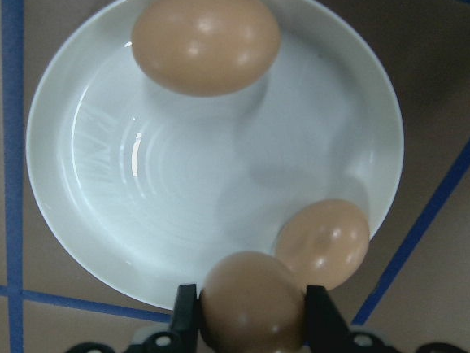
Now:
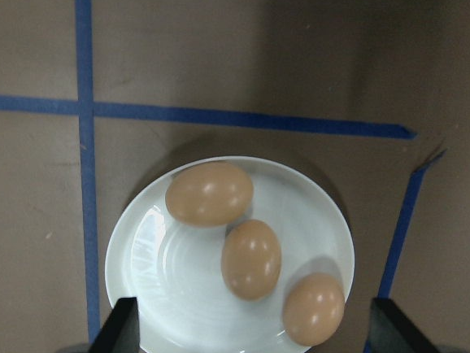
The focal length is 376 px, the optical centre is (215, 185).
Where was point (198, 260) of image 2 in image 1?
[171, 154]
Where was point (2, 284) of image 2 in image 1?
out of view
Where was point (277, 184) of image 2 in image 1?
[313, 53]
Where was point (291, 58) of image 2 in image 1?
out of view
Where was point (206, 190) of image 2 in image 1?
[201, 27]
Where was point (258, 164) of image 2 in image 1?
[294, 9]
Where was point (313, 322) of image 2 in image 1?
[319, 265]
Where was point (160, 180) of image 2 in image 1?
[128, 4]
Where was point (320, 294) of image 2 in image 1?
[338, 229]
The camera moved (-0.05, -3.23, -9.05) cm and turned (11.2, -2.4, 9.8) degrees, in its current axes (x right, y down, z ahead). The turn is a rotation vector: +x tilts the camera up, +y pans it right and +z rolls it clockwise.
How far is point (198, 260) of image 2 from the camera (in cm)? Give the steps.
In image 1: (171, 154)
Lens distortion: small
Without the rotation = (171, 154) rotated by (-11.2, 2.4, -9.8) degrees = (188, 234)
Parallax in y = 234 − 260 = -26 px
Pixels from centre = 234 − 185 = 49 px
Depth = (focal length × move down − pixels from centre × move ahead) ÷ parallax = (376 × (-3.23) − 49 × (-9.05)) ÷ (-26) = (-1214.48 − (-443.45)) ÷ (-26) = -771.03 ÷ (-26) = 29.7 cm
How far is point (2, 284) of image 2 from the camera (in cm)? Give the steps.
In image 1: out of view, so can't triangulate
Depth ≈ 29.5 cm
